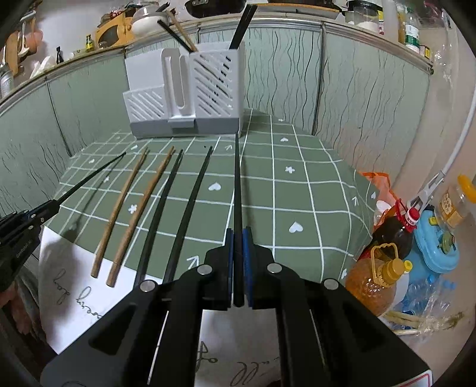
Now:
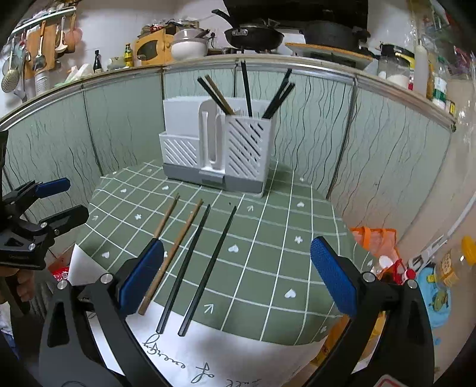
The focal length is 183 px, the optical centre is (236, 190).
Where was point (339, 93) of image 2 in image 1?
[307, 41]
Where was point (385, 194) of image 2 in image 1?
[370, 137]
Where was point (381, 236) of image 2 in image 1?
[374, 181]
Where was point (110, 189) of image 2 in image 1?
[79, 164]
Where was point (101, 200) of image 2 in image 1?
[69, 176]
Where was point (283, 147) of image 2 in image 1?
[256, 100]
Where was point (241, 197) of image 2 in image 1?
[217, 139]
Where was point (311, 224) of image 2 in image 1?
[301, 155]
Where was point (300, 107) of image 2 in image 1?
[269, 58]
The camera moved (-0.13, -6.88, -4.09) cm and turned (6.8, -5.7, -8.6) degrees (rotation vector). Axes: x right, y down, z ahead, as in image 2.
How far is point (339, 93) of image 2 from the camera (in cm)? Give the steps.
Match in image 1: (307, 41)
Lens distortion: too large to triangulate
Depth by eye ≈ 47.1 cm
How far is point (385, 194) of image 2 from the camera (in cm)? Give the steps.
Match in image 1: (370, 137)
Lens distortion: too large to triangulate
Depth by eye ≈ 52.2 cm
